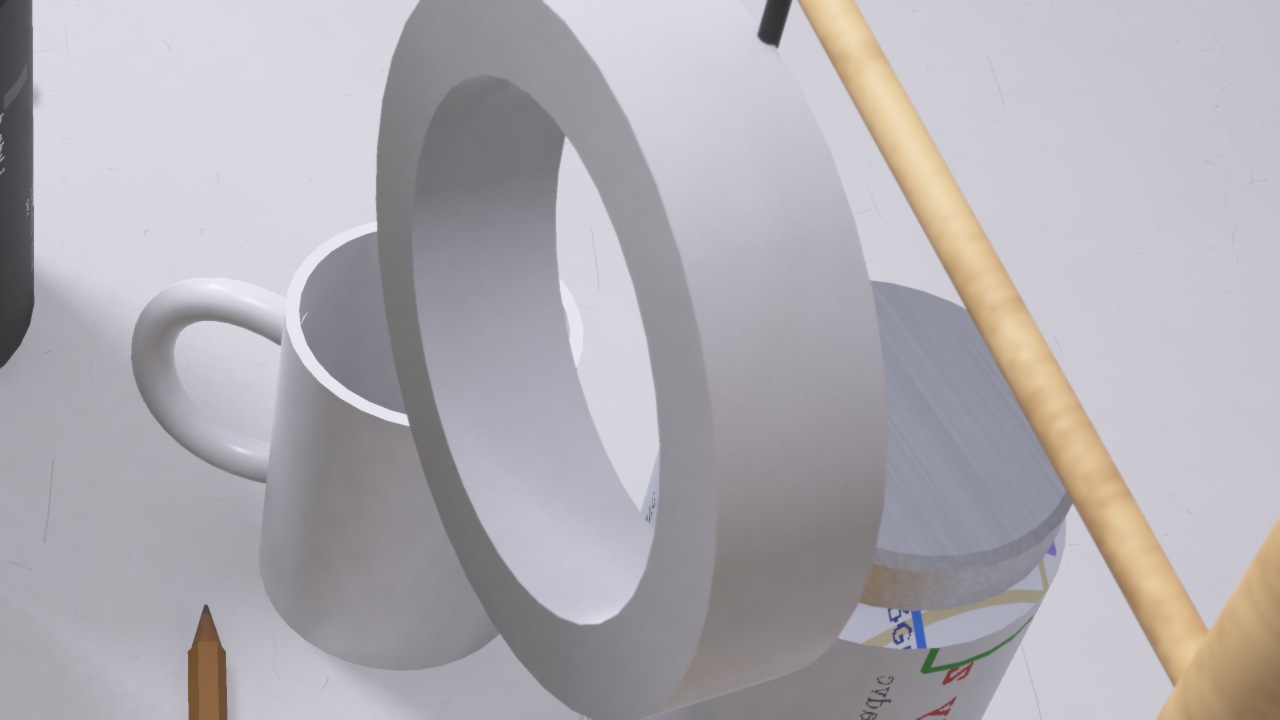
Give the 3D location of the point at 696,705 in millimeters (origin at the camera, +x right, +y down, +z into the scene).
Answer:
(11, 66, 421)

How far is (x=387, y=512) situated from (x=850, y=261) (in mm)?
234

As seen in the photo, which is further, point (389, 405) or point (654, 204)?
point (389, 405)

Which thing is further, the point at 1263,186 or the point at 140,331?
the point at 1263,186

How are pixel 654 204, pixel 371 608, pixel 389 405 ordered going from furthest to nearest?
1. pixel 389 405
2. pixel 371 608
3. pixel 654 204

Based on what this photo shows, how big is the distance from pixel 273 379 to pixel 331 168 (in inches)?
3.39

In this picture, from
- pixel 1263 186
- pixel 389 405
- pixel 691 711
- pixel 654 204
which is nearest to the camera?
pixel 654 204

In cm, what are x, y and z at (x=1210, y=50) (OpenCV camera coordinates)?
(19.8, -10.7, 76.5)

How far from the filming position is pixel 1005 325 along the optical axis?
23.9cm

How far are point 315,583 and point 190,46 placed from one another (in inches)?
8.78

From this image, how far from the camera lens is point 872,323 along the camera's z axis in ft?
0.87

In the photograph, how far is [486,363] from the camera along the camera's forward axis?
339 mm

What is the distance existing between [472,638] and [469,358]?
0.20 meters

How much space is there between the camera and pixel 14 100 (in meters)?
0.50

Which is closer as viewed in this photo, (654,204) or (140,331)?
(654,204)

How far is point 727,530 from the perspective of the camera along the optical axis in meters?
0.26

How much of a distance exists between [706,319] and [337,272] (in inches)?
10.08

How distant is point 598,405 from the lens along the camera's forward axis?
1.941 ft

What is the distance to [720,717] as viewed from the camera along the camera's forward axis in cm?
41.8

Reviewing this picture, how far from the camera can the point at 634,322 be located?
617 millimetres

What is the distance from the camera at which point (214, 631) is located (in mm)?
509

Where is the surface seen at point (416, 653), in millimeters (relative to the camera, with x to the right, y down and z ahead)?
(-52, 69, 516)
